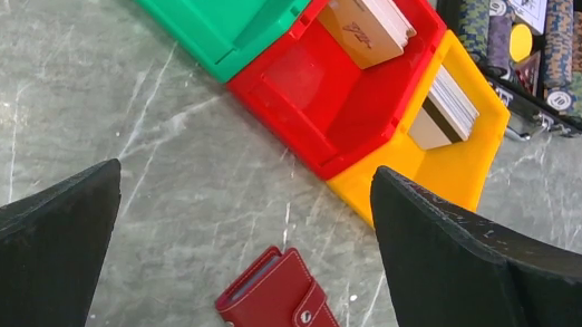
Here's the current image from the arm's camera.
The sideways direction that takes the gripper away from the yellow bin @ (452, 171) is left.
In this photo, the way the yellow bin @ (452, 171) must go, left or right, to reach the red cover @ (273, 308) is left.
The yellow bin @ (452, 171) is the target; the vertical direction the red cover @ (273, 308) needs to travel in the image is up.
